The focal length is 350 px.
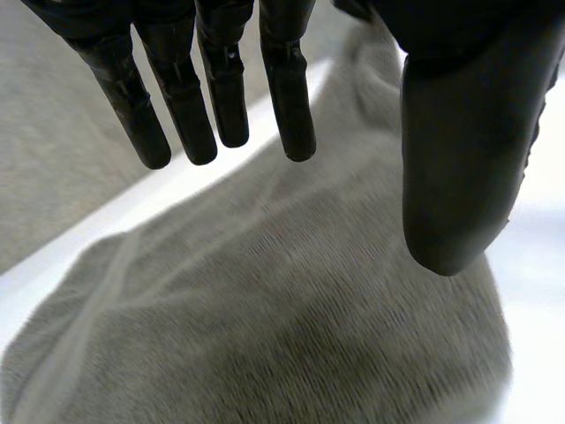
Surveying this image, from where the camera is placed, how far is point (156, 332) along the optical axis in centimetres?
23.6

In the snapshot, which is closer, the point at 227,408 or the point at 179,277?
the point at 227,408

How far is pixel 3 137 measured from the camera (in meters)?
0.585

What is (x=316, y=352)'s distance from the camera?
18.2 centimetres

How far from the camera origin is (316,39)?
40.30 inches

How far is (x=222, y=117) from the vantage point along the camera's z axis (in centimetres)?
15.5

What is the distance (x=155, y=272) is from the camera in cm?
31.7

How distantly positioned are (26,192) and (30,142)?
88mm

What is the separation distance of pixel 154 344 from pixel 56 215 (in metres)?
0.551

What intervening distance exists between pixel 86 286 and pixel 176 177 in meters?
0.334

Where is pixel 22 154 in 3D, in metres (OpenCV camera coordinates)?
(-0.459, -0.107, 0.604)

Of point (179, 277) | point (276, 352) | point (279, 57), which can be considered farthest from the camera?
point (179, 277)

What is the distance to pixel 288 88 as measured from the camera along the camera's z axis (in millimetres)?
141

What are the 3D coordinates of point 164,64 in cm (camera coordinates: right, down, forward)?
(-4.3, -5.5, 12.5)

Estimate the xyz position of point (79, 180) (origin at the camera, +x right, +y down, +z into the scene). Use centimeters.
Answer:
(-39.6, -6.7, 66.8)

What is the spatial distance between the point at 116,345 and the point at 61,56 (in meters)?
0.612

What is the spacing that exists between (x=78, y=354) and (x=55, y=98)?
55.6 cm

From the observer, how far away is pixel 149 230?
0.405 meters

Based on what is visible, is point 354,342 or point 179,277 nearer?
point 354,342

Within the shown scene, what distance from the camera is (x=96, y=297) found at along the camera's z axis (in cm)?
32.8

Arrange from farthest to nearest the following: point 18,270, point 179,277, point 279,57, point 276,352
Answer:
point 18,270
point 179,277
point 276,352
point 279,57

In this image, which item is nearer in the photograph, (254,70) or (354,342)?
(354,342)

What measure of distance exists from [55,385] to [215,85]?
239 millimetres
